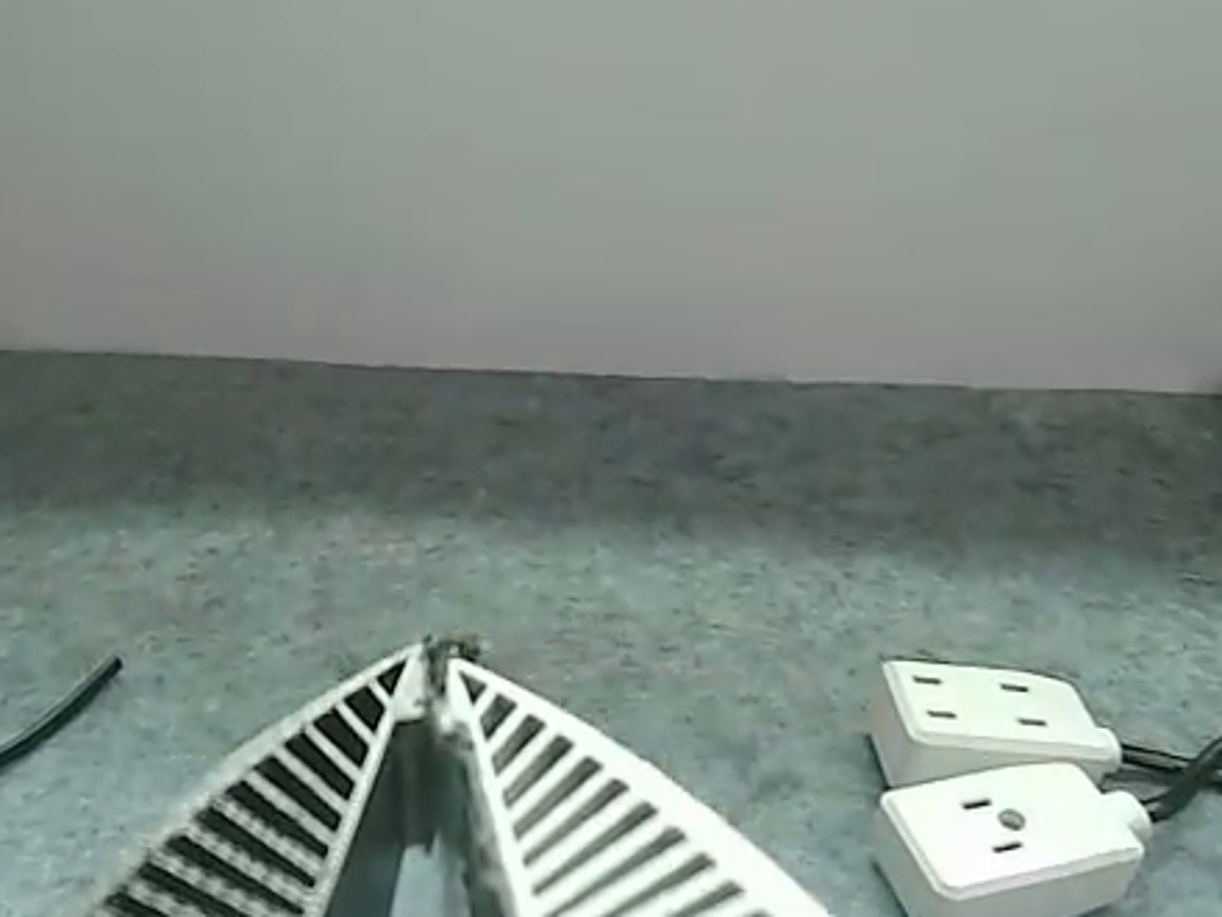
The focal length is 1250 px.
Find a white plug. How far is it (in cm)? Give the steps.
Position in the image: (1017, 846)
Opposite edges: (886, 875), (1147, 821)
Size in the image = sqrt((1147 - 886)**2 + (875 - 821)**2) = 267 px
Physical size ~ 5.7 cm
Distance = focal length * physical size / size in the image = 1250 * 5.7 / 267 = 26.7 cm
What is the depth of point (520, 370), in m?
0.493
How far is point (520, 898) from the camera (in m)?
0.093
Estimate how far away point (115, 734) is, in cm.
32.6
